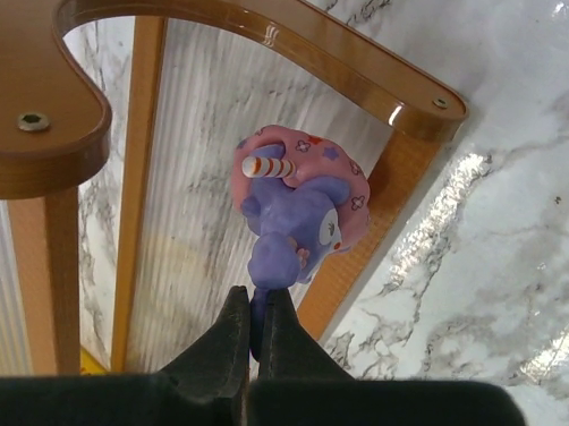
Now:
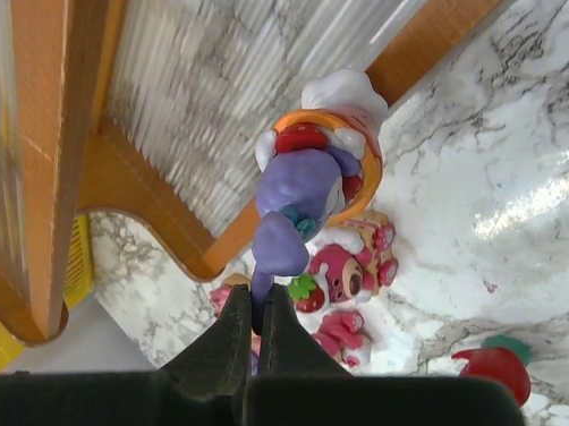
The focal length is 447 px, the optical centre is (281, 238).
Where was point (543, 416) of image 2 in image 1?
out of view
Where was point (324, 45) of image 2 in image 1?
hidden
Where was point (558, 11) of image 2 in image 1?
[347, 349]
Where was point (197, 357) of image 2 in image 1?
on the gripper
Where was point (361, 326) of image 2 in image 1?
out of view
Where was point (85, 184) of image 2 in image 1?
out of view
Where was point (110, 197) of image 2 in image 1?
out of view
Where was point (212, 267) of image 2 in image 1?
out of view
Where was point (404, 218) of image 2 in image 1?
out of view
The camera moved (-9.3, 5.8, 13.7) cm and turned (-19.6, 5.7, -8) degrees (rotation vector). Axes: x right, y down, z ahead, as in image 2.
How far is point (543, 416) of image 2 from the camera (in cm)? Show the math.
In image 1: out of view, so can't triangulate
Depth by eye ≈ 27.6 cm
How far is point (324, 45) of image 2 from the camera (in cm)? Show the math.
In image 1: hidden, so can't triangulate
Depth by eye ≈ 23.2 cm
